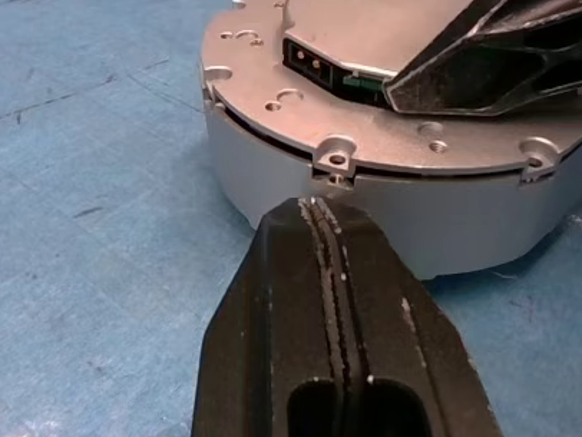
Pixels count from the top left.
Find the difference in distance from the camera, point (576,234) versus the lid at (406,60). Give it in centimeters.
Depth difference is 3.2 centimetres.
Taking depth into account, what's the distance between the motor housing at (417,205) and the lid at (406,60)? Give it in centimeters.
I'd say 2.7 centimetres.
Now find how far point (20,154) is from point (495,235). Give it in centimeters.
Around 12.4 centimetres.
Report the point-to-point distance between point (576,234) and point (478,404). Give it in centimeters.
Looks like 9.2 centimetres.
What's the depth to the motor housing at (417,205)? Give it in centimeters.
I'd estimate 10.2 centimetres.
Camera-wise, point (495,235) or point (20,154), which is closer?
Point (495,235) is nearer.
Depth of point (139,367) minus depth of point (478,404)? Give it in centimeters.
Depth difference is 4.7 centimetres.
What is the depth value of point (116,218)? Give it in centimeters.
Roughly 13.6 centimetres from the viewpoint.
